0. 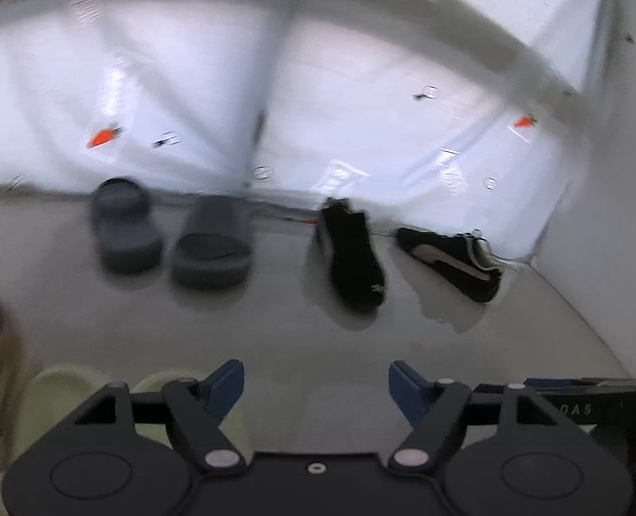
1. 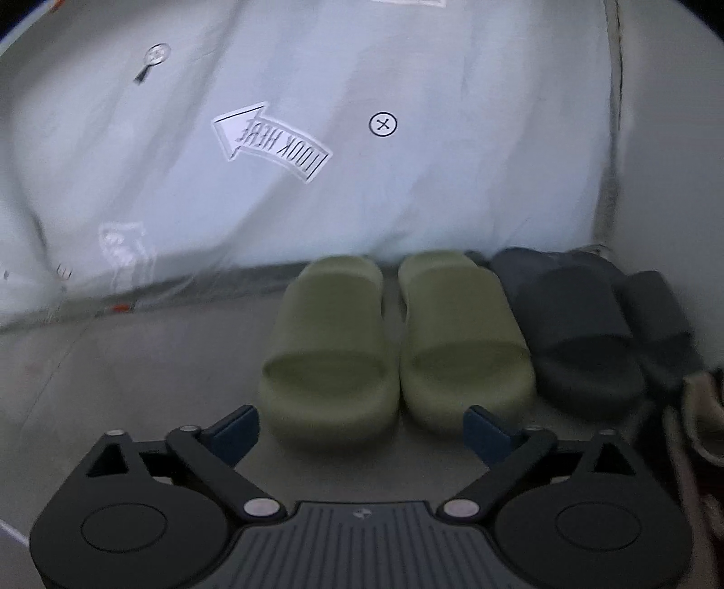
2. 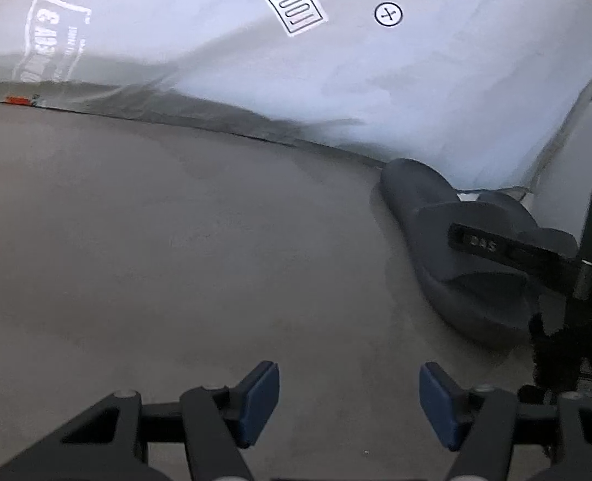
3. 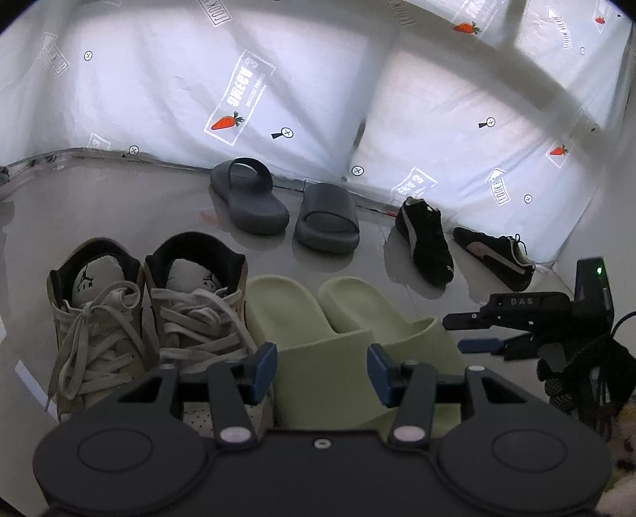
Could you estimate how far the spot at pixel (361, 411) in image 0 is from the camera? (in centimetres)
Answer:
Its depth is about 30.2 cm.
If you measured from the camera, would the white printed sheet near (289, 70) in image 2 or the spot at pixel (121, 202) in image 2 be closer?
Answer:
Should be the spot at pixel (121, 202) in image 2.
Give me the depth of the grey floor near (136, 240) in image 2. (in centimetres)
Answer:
31.5 cm from the camera.
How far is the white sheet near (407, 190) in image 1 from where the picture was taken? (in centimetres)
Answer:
Roughly 37.6 cm from the viewpoint.
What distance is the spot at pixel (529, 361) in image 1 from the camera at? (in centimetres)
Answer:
Looks like 25.0 cm.
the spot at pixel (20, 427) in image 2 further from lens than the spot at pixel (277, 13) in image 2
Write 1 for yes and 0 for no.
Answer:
0
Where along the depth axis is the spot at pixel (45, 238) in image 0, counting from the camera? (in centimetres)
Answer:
That's 39.4 cm.
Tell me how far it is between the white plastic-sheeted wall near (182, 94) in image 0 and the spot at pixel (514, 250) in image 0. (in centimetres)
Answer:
It's about 93.8 cm.
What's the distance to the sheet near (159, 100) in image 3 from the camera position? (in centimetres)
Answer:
About 51.1 cm from the camera.
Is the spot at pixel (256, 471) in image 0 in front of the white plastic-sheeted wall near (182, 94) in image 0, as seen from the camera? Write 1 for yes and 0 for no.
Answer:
1
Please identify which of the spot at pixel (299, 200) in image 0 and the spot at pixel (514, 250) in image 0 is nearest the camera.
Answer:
I'd say the spot at pixel (299, 200) in image 0.
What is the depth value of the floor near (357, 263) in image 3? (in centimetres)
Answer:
Looks like 50.4 cm.
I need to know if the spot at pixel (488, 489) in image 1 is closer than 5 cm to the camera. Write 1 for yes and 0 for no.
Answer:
0
